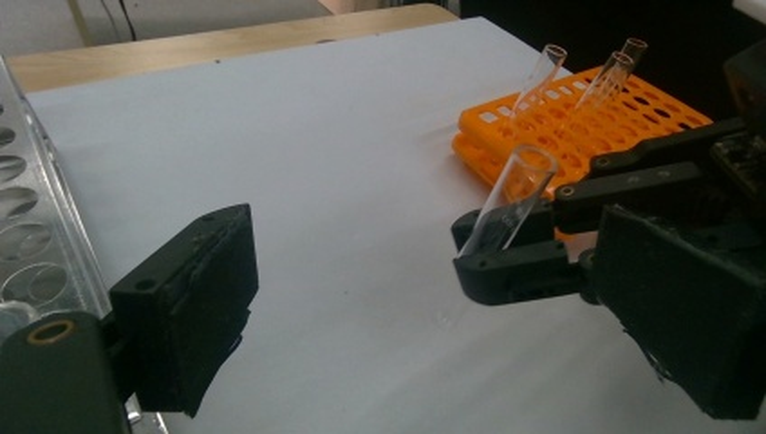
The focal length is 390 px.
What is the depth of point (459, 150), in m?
0.33
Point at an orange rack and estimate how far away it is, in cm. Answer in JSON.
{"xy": [645, 114], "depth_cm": 36.2}
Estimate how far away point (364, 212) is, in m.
0.29
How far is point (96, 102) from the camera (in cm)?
32.0
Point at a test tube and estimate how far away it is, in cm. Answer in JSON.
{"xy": [530, 167], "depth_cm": 13.5}
